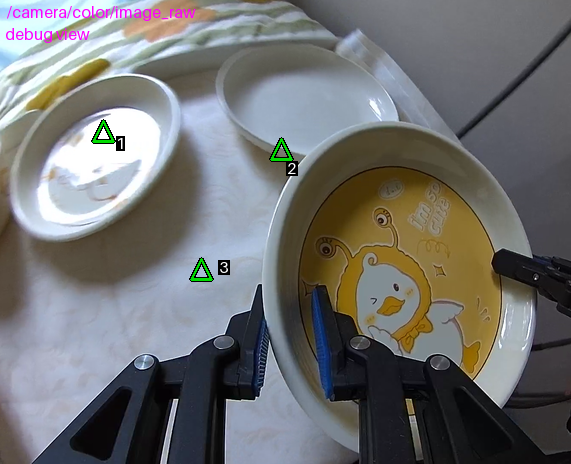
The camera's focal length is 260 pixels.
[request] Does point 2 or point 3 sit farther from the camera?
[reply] point 2
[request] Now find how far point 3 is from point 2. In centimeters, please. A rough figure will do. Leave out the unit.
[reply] 11
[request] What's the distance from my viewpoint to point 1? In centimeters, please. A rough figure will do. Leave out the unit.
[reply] 20
